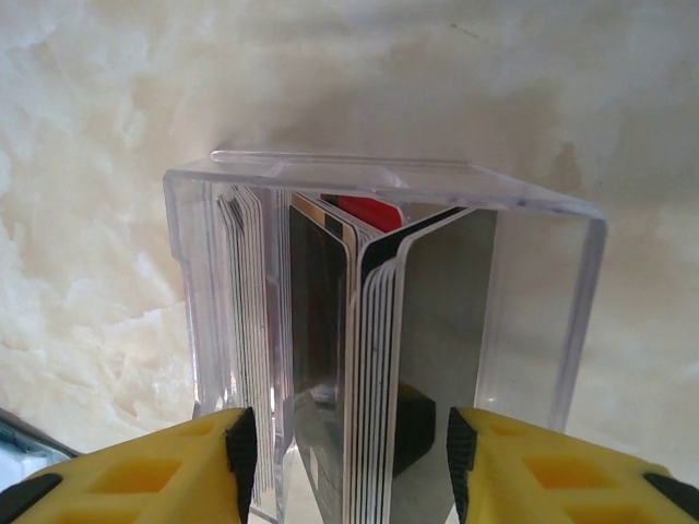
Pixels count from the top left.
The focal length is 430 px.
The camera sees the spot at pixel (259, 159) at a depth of 152 millimeters.
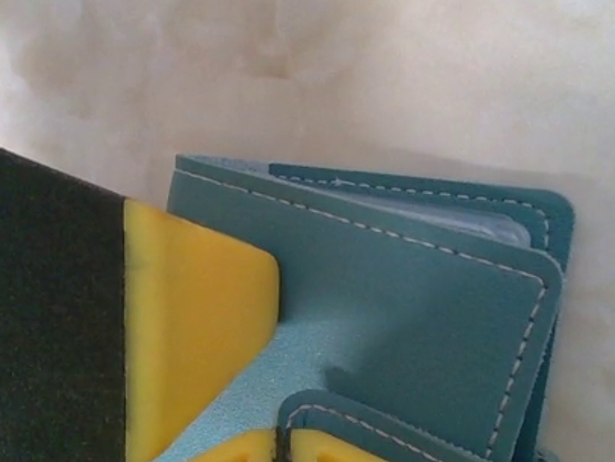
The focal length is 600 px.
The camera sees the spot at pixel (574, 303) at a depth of 100 millimeters.
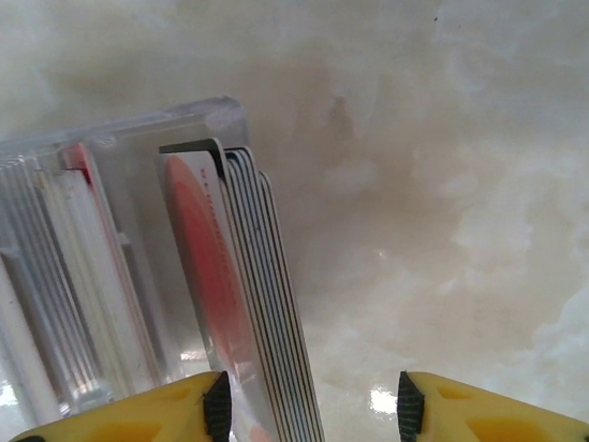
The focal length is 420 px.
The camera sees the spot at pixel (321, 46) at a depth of 136 millimeters.
